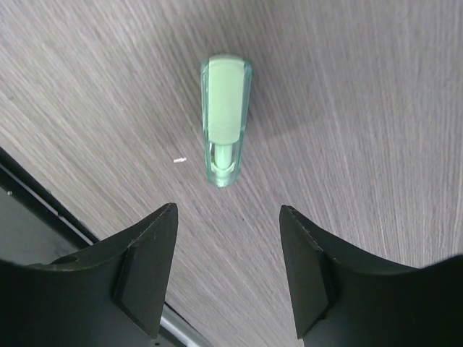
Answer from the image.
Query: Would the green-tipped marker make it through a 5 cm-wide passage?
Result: yes
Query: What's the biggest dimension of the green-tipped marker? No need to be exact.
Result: 8 cm
